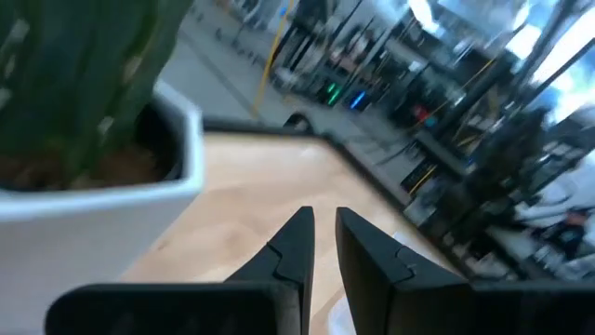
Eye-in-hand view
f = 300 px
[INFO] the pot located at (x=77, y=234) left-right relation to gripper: left
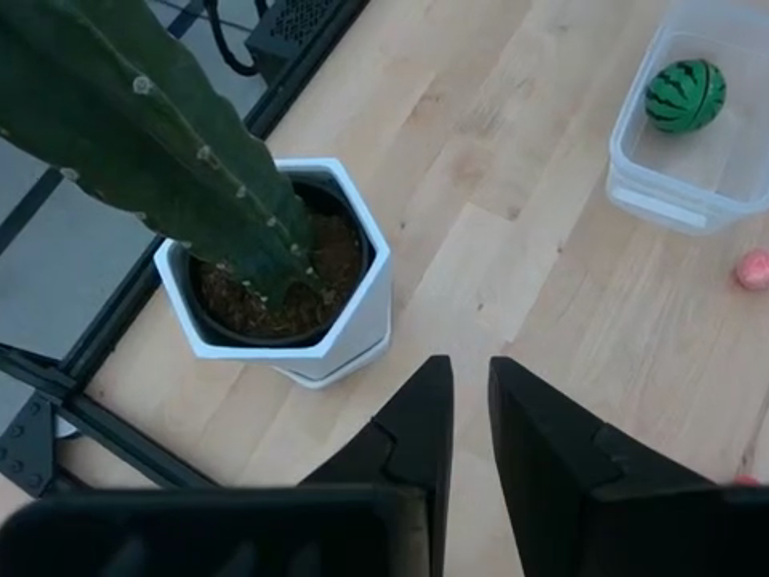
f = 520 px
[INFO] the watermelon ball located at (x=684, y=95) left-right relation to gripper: right
